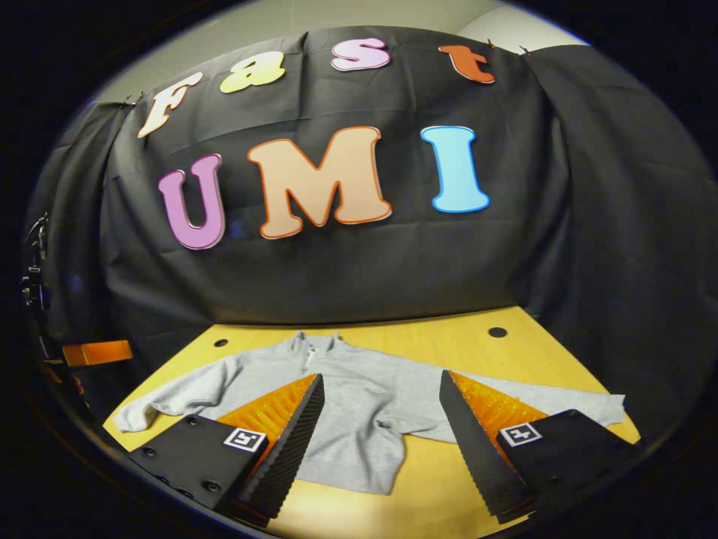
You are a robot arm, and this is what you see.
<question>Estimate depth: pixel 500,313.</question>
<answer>0.603m</answer>
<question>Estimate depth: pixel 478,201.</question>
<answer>0.582m</answer>
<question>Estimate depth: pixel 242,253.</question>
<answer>0.657m</answer>
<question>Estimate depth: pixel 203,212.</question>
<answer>0.600m</answer>
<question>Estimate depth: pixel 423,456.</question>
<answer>0.239m</answer>
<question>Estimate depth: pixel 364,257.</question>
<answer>0.640m</answer>
